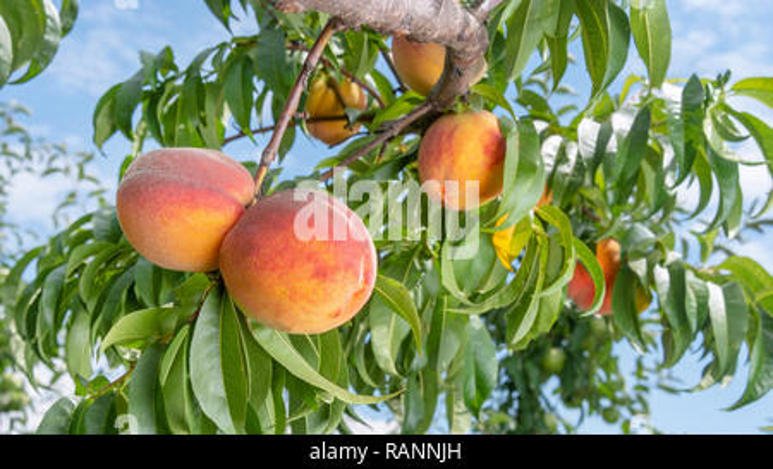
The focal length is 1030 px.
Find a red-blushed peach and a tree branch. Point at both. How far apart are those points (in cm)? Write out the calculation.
Red-blushed peach: pixel (299, 261), depth ≈ 47.8 cm
Tree branch: pixel (294, 100), depth ≈ 52.2 cm
Difference in the image plane ≈ 8.1 cm
Depth difference = 52.2 - 47.8 = 4.4 cm
Straight-line distance = √(difference in the image plane² + depth difference²) = √(8.1² + 4.4²) = 9.2 cm
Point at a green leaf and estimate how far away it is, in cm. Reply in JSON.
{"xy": [304, 368], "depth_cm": 49.7}
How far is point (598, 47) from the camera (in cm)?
57.7
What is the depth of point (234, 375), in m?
0.50
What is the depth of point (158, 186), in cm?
50.4
